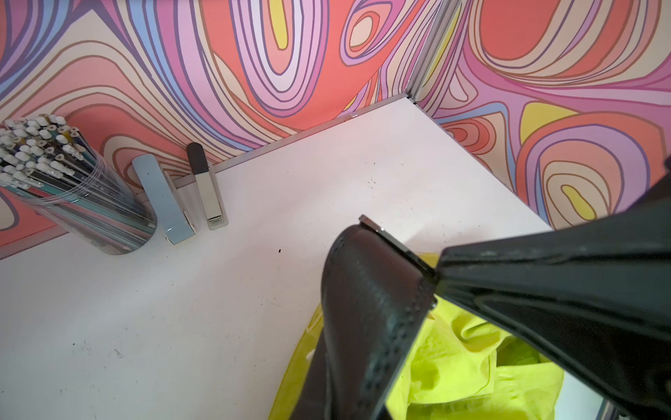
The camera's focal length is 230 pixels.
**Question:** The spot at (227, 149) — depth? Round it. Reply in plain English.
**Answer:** The distance from the camera to the spot at (227, 149) is 50 centimeters.

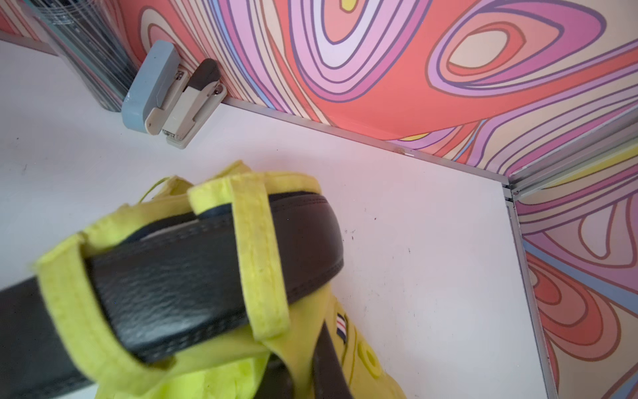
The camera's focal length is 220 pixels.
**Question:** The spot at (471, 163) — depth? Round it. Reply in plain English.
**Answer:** The distance from the camera to the spot at (471, 163) is 49 centimeters.

